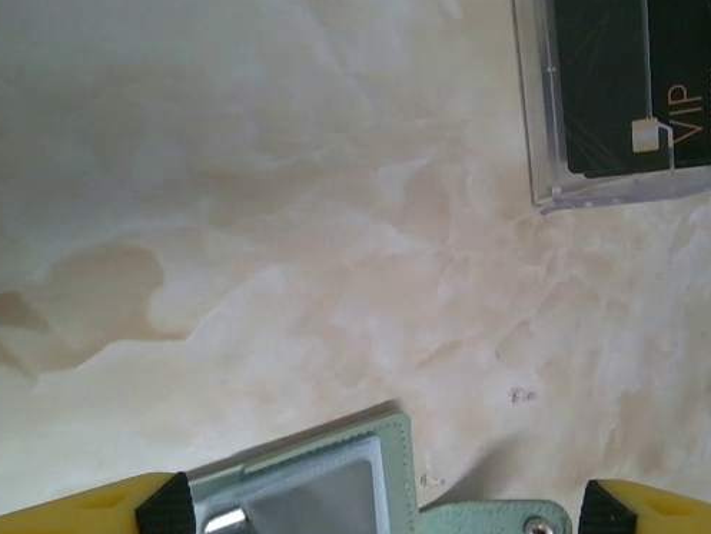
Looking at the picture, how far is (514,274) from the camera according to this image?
0.21 m

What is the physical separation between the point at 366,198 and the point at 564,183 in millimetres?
96

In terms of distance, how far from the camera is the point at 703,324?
11.82 inches

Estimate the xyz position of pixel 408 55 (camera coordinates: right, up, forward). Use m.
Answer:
(0.017, 0.067, 0.180)

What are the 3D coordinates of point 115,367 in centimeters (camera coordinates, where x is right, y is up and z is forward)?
(-5.9, -2.5, 13.9)

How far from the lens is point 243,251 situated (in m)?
0.15

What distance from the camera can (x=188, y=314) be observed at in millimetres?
148

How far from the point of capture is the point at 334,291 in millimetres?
171

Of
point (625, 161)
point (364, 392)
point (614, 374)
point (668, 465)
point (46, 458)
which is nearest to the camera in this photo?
point (46, 458)

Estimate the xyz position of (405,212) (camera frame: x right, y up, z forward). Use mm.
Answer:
(16, 17, 184)

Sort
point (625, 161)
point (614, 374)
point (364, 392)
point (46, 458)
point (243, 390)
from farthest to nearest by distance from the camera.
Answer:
point (614, 374)
point (625, 161)
point (364, 392)
point (243, 390)
point (46, 458)

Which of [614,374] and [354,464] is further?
[614,374]

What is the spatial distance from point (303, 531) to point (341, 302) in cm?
6.8

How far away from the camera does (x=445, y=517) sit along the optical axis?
19.6cm

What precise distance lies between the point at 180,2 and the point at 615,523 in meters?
0.14

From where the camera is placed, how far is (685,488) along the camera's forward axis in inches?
12.04

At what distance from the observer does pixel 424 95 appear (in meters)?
0.18

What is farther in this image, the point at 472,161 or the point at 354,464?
the point at 472,161

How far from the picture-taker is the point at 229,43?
15.0 centimetres

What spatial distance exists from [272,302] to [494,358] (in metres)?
0.10

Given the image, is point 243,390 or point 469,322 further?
point 469,322

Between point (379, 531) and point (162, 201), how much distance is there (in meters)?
0.12

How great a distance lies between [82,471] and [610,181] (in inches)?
8.23
